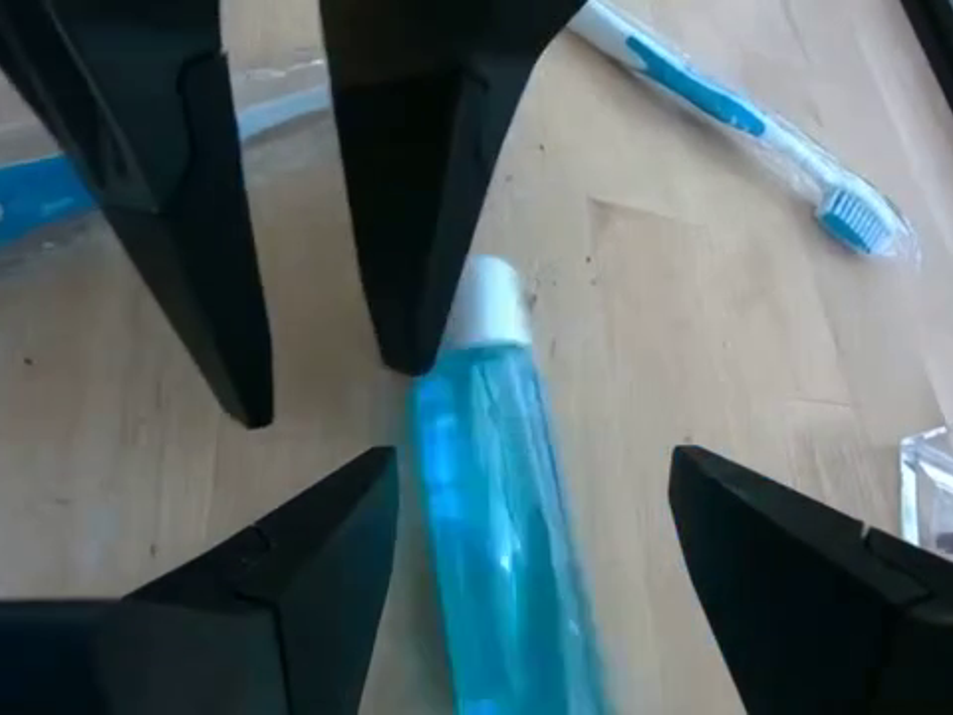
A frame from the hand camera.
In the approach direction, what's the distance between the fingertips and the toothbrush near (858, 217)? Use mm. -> around 140 mm
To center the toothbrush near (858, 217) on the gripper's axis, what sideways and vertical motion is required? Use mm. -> right 130 mm, up 23 mm
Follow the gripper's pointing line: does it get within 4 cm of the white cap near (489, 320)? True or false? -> true
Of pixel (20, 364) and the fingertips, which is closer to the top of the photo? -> pixel (20, 364)
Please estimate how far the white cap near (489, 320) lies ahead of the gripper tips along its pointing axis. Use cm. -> around 2.6 cm
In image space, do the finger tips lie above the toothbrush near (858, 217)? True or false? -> false
